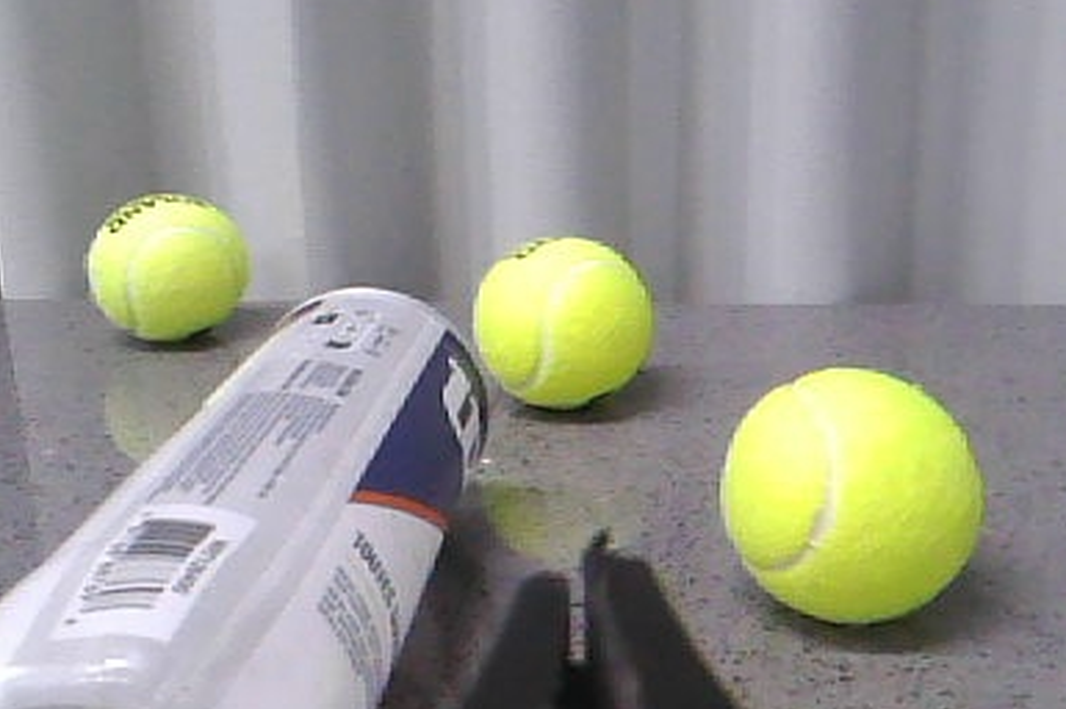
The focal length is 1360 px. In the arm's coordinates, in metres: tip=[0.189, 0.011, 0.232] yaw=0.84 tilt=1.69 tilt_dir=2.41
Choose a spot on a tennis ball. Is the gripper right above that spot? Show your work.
Tennis ball: at (851, 491)
Spot straight below the gripper: below the image
Error right in the image ≈ 0.064 m
Error up in the image ≈ 0.206 m
Image right, in the arm's axes = (cos(yaw), sin(yaw)) = (cos(0.84), sin(0.84)) = (0.667, 0.745)
Image up, in the arm's axes = (-sin(yaw), cos(yaw)) = (-0.745, 0.667)
Move = error right * image right + error up * image up = 0.064 * (0.667, 0.745) + 0.206 * (-0.745, 0.667) = (-0.111, 0.185) m
New position = tip + move = (0.189, 0.011) + (-0.111, 0.185) = (0.078, 0.196) m
Distance to move = sqrt((-0.111)^2 + 0.185^2) = 0.216 m
Lined up (within 0.02 m)? 0.216 >= 0.02, so no
